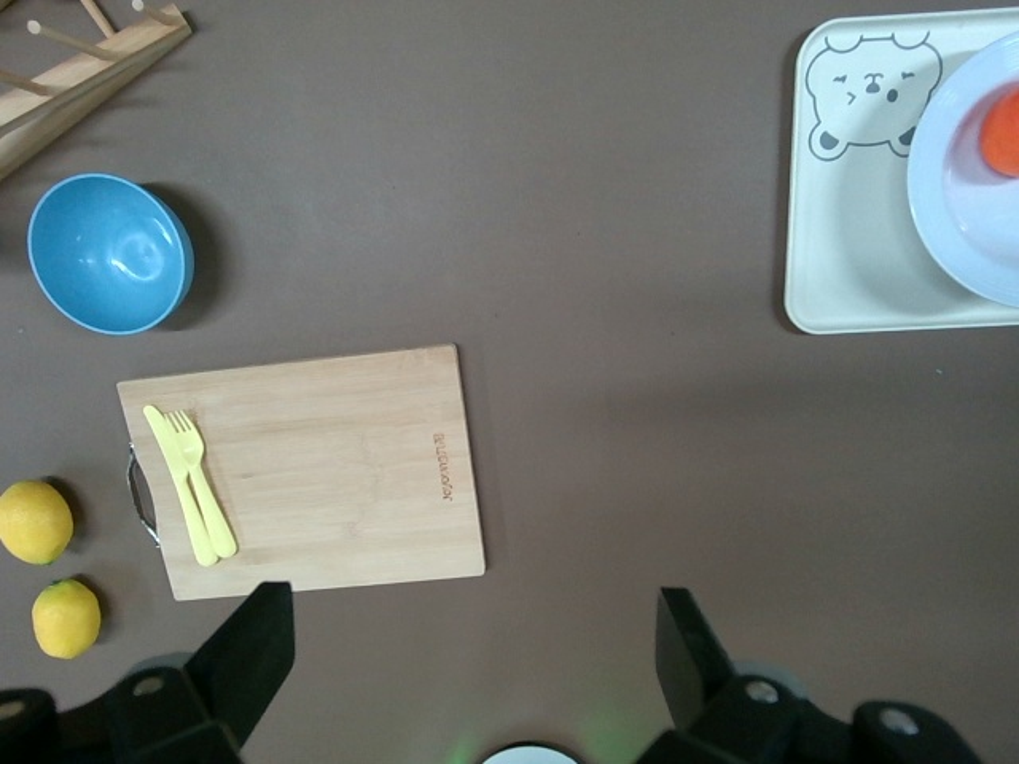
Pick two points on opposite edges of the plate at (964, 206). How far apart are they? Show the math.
Physical size: about 18.5 cm
Opposite edges: (963, 66), (963, 284)
Apparent size = 284 - 66 = 218 px
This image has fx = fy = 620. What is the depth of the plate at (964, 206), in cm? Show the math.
Depth = focal length * physical size / apparent size = 620 * 18.5 / 218 = 52.6 cm
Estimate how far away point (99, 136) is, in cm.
54.9
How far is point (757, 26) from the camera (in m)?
0.524
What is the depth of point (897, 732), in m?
0.093
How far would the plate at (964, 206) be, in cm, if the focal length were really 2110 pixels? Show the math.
Depth = focal length * physical size / apparent size = 2110 * 18.5 / 218 = 179.1 cm
